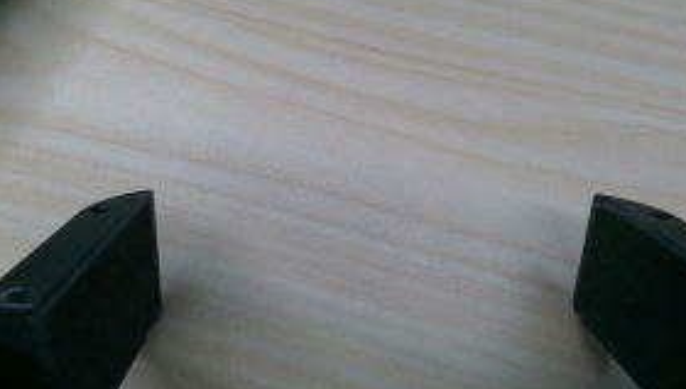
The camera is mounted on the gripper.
The camera's distance to the surface at (109, 248) comes out to 6.7 cm.
The camera sees the surface at (91, 79) at a depth of 12.5 cm.
Of the surface at (331, 299) and the surface at (113, 292), the more remote from the camera is the surface at (331, 299).
From the surface at (280, 319) to the surface at (113, 292) it is 3.8 cm.
